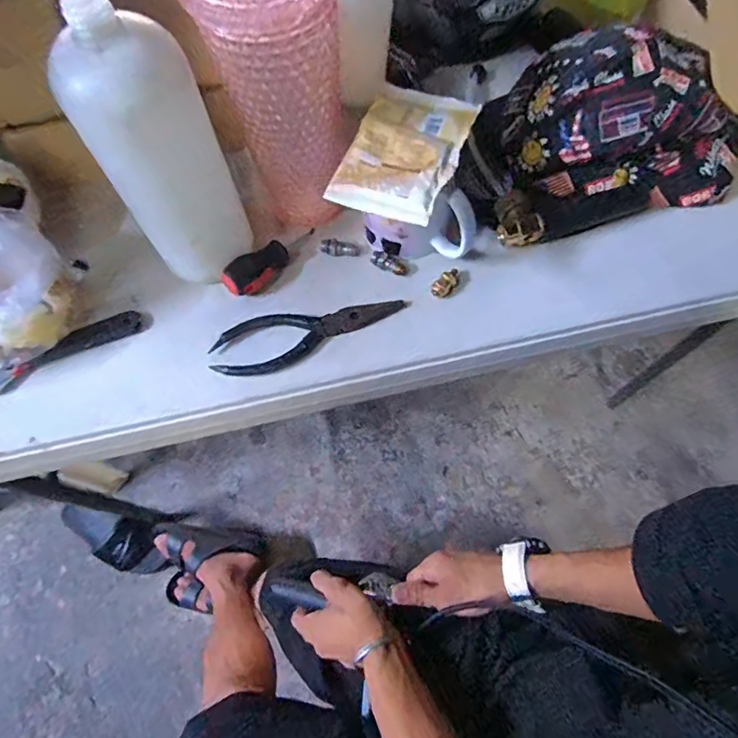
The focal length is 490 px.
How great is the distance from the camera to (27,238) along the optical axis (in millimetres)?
384

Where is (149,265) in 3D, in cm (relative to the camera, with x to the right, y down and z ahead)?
(-20.5, -9.7, 45.9)

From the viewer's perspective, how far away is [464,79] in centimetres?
53.3

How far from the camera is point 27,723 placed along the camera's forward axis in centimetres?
94.8

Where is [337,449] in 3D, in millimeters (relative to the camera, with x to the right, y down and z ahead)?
(-71, 183, 1112)

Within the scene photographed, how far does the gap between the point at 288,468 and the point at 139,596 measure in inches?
15.59

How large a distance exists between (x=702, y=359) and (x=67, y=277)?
51.23 inches

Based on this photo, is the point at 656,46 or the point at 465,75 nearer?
the point at 656,46

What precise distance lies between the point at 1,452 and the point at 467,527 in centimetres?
87.5

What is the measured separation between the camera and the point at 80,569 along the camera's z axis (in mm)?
1033

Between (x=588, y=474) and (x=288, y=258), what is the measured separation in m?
0.904

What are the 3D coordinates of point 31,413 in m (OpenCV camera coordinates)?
(-0.279, 0.037, 0.404)

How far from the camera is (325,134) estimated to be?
391mm

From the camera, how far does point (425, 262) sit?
44.9 cm

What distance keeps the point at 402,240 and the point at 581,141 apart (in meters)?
0.174

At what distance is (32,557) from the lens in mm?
1034

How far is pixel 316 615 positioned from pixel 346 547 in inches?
21.37

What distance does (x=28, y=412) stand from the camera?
0.405 metres

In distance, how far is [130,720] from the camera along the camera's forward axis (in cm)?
95.6

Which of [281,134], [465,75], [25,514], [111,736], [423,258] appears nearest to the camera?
[281,134]

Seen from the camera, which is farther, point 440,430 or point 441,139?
point 440,430

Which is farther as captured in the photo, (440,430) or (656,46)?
(440,430)

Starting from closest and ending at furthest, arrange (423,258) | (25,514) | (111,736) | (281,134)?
(281,134)
(423,258)
(111,736)
(25,514)
